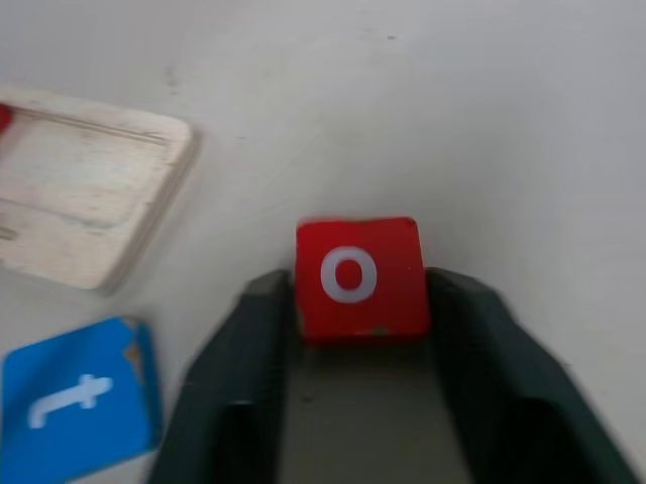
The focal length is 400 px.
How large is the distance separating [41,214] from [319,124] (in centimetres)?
8.3

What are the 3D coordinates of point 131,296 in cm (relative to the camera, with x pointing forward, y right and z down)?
(10.0, -4.7, 1.4)

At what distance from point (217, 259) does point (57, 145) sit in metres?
0.067

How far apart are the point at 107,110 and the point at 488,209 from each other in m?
0.119

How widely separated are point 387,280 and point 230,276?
4.0 cm

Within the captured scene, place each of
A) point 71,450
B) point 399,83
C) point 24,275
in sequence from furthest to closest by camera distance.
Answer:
point 399,83
point 24,275
point 71,450

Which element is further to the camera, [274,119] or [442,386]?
[274,119]

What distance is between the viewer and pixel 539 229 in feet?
0.334

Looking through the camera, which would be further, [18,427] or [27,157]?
[27,157]

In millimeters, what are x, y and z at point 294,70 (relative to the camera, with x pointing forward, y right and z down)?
(133, -8, -57)

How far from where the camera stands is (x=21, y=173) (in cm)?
11.7

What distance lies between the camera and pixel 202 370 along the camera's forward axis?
6.3 centimetres

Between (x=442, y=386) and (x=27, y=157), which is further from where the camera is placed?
(x=27, y=157)

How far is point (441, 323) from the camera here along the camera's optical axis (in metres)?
0.085

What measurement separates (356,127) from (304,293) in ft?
0.189

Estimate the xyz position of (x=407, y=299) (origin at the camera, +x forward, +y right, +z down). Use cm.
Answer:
(8.7, 1.9, 1.3)

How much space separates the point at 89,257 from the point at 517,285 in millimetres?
107

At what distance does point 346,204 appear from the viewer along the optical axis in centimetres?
10.9

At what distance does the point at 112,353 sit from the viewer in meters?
0.086

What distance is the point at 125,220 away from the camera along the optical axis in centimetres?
10.6

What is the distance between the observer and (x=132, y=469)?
84 millimetres

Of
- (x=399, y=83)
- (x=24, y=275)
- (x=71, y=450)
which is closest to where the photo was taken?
(x=71, y=450)

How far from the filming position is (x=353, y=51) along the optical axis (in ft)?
0.442
